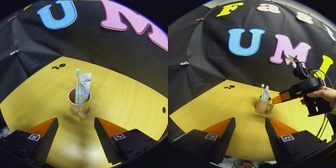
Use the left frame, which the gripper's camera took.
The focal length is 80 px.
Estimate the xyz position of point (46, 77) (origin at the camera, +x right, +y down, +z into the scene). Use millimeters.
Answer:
(-254, -50, 468)

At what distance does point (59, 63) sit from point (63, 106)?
476 millimetres

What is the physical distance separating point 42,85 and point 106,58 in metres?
0.455

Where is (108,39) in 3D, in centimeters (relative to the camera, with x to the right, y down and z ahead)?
(13.6, -26.6, 31.8)

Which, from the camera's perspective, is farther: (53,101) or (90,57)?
(90,57)

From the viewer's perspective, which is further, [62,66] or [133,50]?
[62,66]

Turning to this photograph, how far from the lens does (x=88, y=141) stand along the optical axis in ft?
0.631

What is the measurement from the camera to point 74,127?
0.237m

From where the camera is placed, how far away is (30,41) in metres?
0.504

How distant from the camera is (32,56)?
0.646 metres

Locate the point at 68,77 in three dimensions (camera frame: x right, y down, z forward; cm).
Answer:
(-9.8, -5.0, 46.5)

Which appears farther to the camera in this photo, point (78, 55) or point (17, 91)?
point (78, 55)

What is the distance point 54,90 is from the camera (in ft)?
1.244

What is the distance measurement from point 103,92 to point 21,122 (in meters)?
0.447

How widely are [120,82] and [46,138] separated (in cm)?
46.5

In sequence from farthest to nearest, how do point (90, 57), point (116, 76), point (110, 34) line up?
point (90, 57) → point (116, 76) → point (110, 34)

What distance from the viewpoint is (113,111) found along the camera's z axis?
0.287 metres

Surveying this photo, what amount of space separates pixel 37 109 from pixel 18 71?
74.1 centimetres

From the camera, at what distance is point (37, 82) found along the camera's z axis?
0.437m

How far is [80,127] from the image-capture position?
23.8 cm

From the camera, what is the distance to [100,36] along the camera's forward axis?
1.063ft

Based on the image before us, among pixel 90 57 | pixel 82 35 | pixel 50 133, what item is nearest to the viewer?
pixel 50 133

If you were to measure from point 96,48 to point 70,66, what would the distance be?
25.3 centimetres
